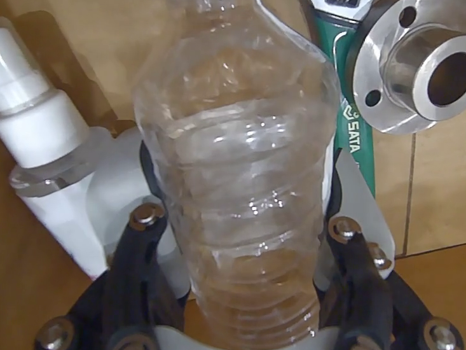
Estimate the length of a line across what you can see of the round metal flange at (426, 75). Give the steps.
Physical size ~ 4.7 cm
Edge pixels: (391, 4), (448, 118)
Apparent size = sqrt((448 - 391)**2 + (118 - 4)**2) = 127 px
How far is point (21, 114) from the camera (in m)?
0.10
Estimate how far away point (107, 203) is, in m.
0.10
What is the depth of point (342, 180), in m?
0.12
